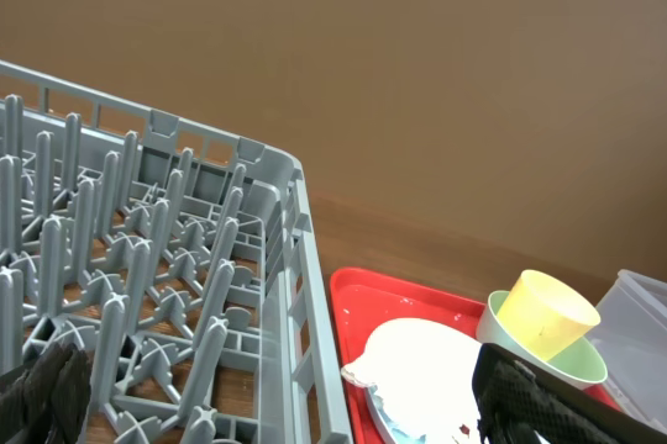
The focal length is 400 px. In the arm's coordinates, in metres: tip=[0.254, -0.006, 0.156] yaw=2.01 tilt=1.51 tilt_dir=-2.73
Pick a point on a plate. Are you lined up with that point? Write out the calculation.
Plate: pixel (418, 358)
Spot straight below the gripper: below the image
Error right in the image ≈ 0.188 m
Error up in the image ≈ 0.189 m
Image right, in the arm's axes = (cos(yaw), sin(yaw)) = (cos(2.01), sin(2.01)) = (-0.425, 0.905)
Image up, in the arm's axes = (-sin(yaw), cos(yaw)) = (-0.905, -0.425)
Move = error right × image right + error up × image up = 0.188 × (-0.425, 0.905) + 0.189 × (-0.905, -0.425) = (-0.251, 0.090) m
New position = tip + move = (0.254, -0.006) + (-0.251, 0.090) = (0.003, 0.084) m
Distance to move = √((-0.251)² + 0.090²) = 0.267 m
Lined up (within 0.02 m)? 0.267 ≥ 0.02, so no
